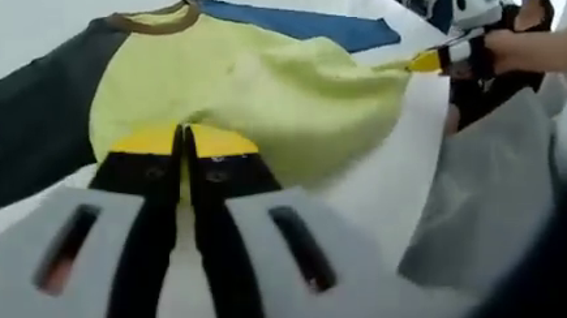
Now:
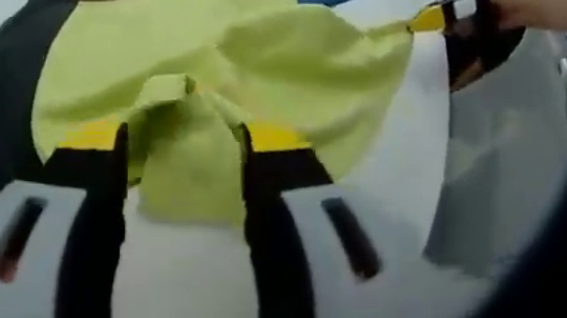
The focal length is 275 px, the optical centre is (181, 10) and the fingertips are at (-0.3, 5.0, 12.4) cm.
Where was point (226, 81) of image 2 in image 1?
[246, 108]
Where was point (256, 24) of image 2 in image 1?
[277, 66]
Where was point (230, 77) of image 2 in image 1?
[250, 105]
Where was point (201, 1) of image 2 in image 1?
[233, 43]
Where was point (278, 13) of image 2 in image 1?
[297, 58]
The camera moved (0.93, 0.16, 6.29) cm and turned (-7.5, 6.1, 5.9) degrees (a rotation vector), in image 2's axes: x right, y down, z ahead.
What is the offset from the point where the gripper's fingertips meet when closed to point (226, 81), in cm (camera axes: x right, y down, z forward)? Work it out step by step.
Match in image 1: (246, 108)
Lens distortion: too large to triangulate
Depth ≈ 21.1 cm
Right of the camera ≈ 3.6 cm
Down from the camera ≈ 5.6 cm
Offset = (right, down, depth) - fingertips = (3.6, 5.6, 21.1) - (-0.3, 5.0, 12.4) = (3.9, 0.6, 8.7) cm
Between the fingers? no
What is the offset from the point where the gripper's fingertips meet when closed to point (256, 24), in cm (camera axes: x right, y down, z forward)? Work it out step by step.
Match in image 1: (277, 66)
Lens distortion: too large to triangulate
Depth ≈ 23.7 cm
Right of the camera = (x - centre x) × depth / focal length = (256 - 181) × 23.7 / 275 = 6.5 cm
Down from the camera = (y - centre y) × depth / focal length = (24 - 10) × 23.7 / 275 = 1.2 cm
Offset = (right, down, depth) - fingertips = (6.5, 1.2, 23.7) - (-0.3, 5.0, 12.4) = (6.8, -3.8, 11.3) cm
Between the fingers? no
